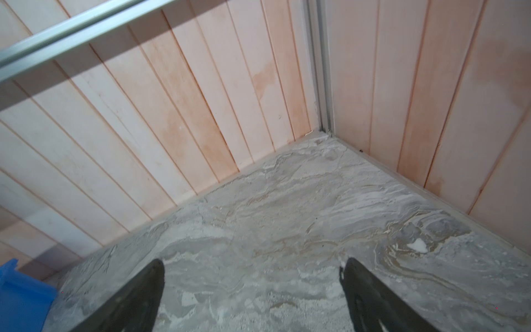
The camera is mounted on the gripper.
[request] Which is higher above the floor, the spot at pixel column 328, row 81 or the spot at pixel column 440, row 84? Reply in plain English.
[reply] It's the spot at pixel column 440, row 84.
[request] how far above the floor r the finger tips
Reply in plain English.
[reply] The tips are 0.216 meters up.
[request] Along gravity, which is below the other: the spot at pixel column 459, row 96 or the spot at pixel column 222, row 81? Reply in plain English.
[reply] It's the spot at pixel column 459, row 96.
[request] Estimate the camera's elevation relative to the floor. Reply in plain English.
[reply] The camera is at 0.309 meters.
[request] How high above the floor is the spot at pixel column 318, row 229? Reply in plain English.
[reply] It's 0.000 meters up.
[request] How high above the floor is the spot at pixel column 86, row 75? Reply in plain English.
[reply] It's 0.315 meters up.
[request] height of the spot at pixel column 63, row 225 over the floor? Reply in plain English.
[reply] Its height is 0.085 meters.
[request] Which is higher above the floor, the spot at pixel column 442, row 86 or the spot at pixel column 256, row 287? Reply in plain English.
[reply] The spot at pixel column 442, row 86 is higher.
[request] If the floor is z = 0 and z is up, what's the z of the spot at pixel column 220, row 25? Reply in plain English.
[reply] It's 0.294 meters up.
